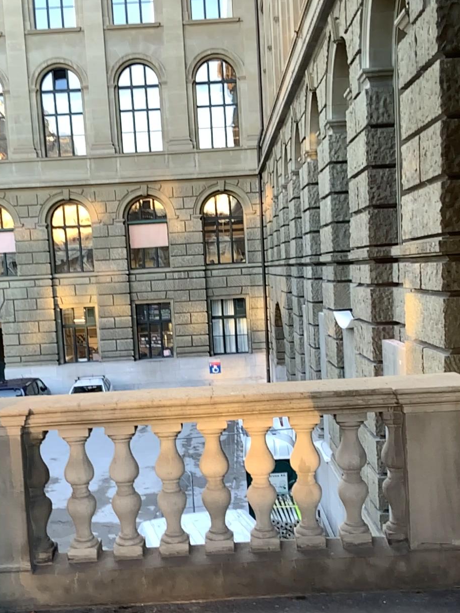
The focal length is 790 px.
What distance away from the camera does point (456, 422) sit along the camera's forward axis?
12.3ft

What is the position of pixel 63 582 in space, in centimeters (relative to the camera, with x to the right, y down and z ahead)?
(-79, 132, 372)

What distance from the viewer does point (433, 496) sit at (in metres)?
3.80

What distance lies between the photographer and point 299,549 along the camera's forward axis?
3.84 metres

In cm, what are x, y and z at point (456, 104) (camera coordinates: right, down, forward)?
(108, -96, 386)

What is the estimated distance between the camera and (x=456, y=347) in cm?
384

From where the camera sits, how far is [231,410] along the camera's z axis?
3.72 metres

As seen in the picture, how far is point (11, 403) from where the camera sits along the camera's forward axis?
370 centimetres

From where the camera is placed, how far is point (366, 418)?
386 centimetres

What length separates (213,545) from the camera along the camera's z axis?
3851 mm

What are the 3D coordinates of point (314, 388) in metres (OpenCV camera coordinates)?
(0.41, 0.40, 3.82)

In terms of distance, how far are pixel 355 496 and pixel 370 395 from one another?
0.53 meters

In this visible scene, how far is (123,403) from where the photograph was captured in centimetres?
371
